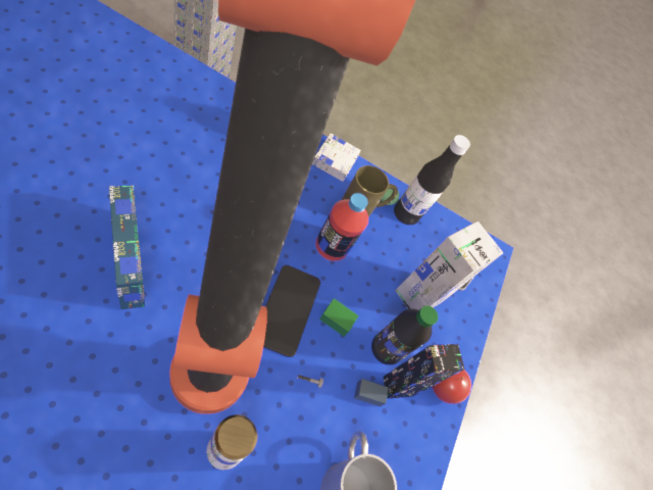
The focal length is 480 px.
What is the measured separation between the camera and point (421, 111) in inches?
94.96

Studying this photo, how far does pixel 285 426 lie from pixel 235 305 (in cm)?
34.7

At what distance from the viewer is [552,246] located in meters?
2.209

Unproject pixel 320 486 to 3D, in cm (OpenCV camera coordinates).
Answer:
(-0.8, 36.0, 71.9)

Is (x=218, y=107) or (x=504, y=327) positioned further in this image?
(x=504, y=327)

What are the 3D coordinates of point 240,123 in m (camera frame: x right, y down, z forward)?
(-0.059, -0.083, 0.329)

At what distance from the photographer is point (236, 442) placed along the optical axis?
59.2cm

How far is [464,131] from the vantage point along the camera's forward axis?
2.433 m

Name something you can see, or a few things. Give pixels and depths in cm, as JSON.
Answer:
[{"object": "box", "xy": [423, 371], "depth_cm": 70.0}, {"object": "block", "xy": [339, 317], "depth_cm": 83.4}, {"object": "bottle", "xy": [343, 228], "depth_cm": 82.6}, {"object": "phone", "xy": [289, 309], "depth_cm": 83.5}]

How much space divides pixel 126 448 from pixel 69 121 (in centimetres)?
59.9

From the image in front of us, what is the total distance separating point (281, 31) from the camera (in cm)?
26.9

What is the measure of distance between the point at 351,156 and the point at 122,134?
0.457 metres

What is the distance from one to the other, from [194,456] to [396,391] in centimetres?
32.3

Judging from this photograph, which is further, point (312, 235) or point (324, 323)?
point (312, 235)

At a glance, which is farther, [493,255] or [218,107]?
[218,107]

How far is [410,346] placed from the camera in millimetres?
760

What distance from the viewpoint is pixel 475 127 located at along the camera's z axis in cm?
247.4

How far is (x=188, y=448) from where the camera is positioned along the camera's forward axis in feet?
2.279
